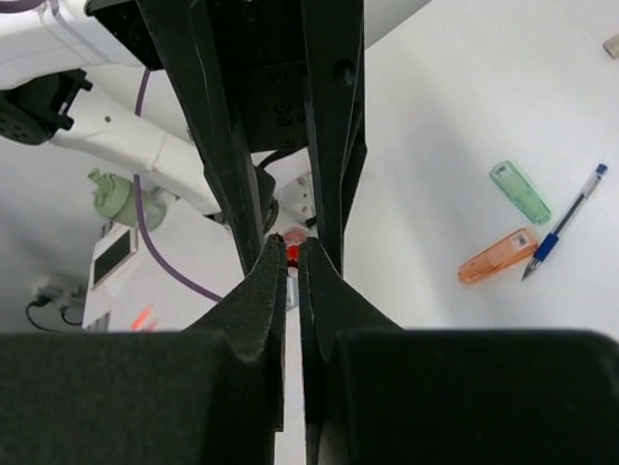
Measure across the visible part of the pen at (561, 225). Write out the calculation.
Actual size: about 13.6 cm
Endpoints: (522, 279), (605, 166)
Size in pixels = sqrt((605 - 522)^2 + (279 - 166)^2) = 140 px
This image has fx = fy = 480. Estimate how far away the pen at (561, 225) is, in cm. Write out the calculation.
Distance = focal length * actual size / size in pixels = 480 * 13.6 / 140 = 46.6 cm
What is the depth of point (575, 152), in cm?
49.5
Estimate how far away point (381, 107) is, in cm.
71.6
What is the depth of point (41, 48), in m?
0.348
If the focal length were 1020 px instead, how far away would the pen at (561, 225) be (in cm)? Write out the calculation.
Distance = focal length * actual size / size in pixels = 1020 * 13.6 / 140 = 99.1 cm
